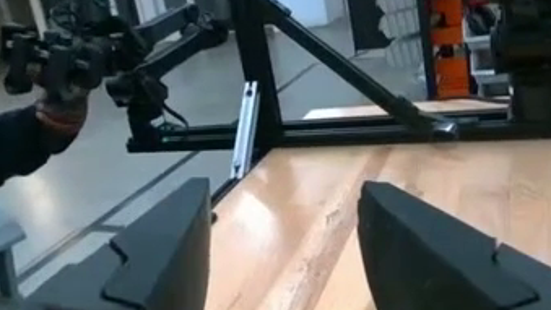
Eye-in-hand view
What is the depth value of the surface at (416, 86)? Answer in a sentence. The surface at (416, 86) sits about 2.835 m away.
quick check: the surface at (369, 91) or the surface at (436, 46) closer to cam? Answer in a sentence. The closer one is the surface at (369, 91).
Say how far the surface at (436, 46) is from the surface at (246, 161). Tell me briefly. approx 2.155 m
Let me check the distance from the surface at (530, 109) to the surface at (369, 91). Tell me briefly. Close to 0.190 m.
Are the camera and the surface at (530, 109) more than 0.4 m apart? Yes.
How much distance separates the camera from the surface at (5, 127)? Answer in a sentence. It's about 0.665 m away.
the depth at the surface at (280, 164)? Tell me briefly. 0.726 m or so.
